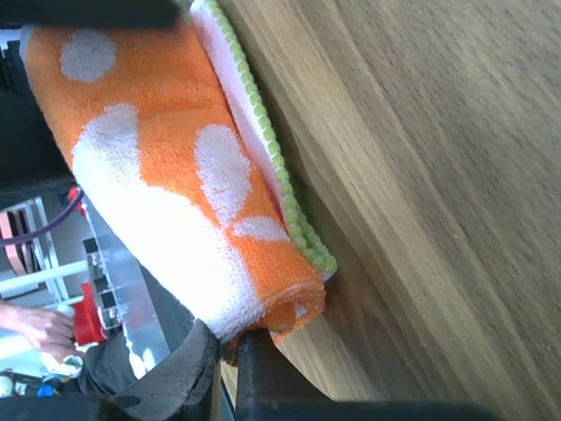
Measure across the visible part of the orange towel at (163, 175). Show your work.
Physical span ≈ 5.0 cm
Endpoints: (97, 209), (238, 137)
Apparent span = √((238 - 97)² + (209 - 137)²) = 158 px
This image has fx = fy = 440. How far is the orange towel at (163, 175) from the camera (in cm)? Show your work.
Depth = focal length × physical span / apparent span = 440 × 5.0 / 158 = 13.9 cm
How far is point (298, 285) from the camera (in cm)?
11.8
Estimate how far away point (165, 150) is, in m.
0.128
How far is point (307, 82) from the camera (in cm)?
12.0
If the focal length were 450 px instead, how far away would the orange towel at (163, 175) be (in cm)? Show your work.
Depth = focal length × physical span / apparent span = 450 × 5.0 / 158 = 14.2 cm
